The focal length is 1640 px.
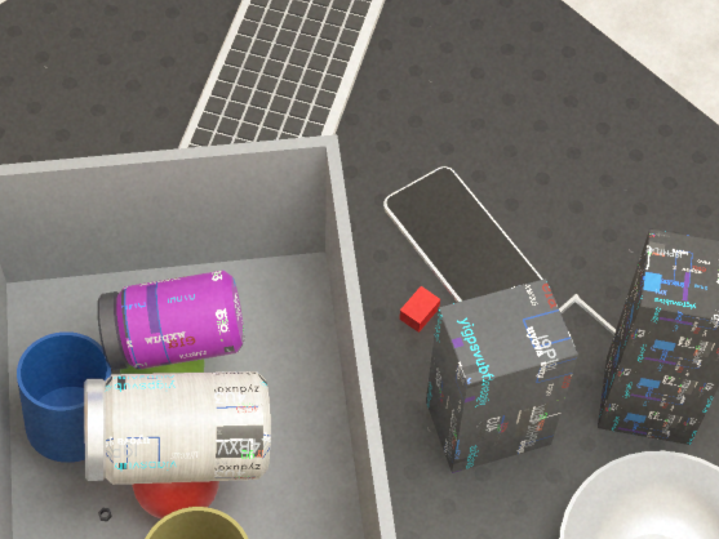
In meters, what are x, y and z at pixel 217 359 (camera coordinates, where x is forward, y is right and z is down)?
(1.409, -0.121, 0.077)

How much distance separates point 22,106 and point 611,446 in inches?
24.71

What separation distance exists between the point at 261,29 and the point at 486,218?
29.2 cm

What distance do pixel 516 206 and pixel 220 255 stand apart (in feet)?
0.90

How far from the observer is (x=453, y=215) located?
4.857 ft

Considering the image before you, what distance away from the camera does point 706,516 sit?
4.362 ft

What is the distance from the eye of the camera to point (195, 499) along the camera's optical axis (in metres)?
1.29

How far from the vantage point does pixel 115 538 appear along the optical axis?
132.7 centimetres

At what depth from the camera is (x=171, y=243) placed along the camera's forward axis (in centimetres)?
141.9

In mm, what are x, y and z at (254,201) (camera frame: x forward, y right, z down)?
(1379, -88, -57)

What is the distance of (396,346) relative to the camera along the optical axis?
4.666ft

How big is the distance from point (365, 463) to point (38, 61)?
1.872 feet

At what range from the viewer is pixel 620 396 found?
1.33 meters

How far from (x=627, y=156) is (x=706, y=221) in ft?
0.32

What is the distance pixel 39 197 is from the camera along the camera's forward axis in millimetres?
1333

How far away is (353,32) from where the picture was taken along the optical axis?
1571 mm

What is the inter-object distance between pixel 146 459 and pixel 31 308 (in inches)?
11.08

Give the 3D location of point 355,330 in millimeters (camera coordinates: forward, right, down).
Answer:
(1237, -3, 46)
